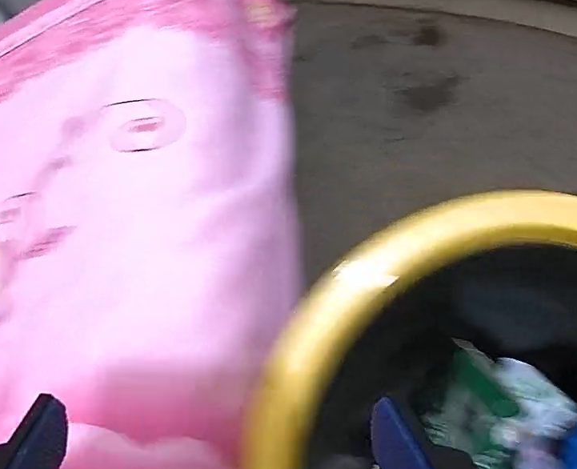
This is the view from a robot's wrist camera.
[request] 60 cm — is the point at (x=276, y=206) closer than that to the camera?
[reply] yep
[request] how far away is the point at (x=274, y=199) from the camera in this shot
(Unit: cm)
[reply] approx. 35.0 cm
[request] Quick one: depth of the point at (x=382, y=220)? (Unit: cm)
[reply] approx. 85.5 cm
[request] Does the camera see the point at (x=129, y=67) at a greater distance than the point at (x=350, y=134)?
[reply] nope
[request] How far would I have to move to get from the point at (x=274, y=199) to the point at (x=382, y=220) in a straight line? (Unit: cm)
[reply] approx. 53.5 cm
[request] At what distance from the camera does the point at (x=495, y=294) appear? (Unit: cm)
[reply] approx. 28.5 cm
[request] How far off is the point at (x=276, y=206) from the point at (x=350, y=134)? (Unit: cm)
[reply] approx. 68.4 cm
